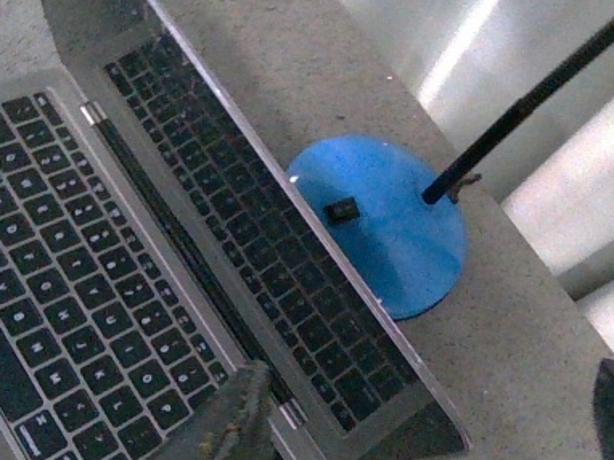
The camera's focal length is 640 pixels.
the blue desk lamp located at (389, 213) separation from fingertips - 13.2 inches
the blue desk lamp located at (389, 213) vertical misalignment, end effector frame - down by 5.2 inches
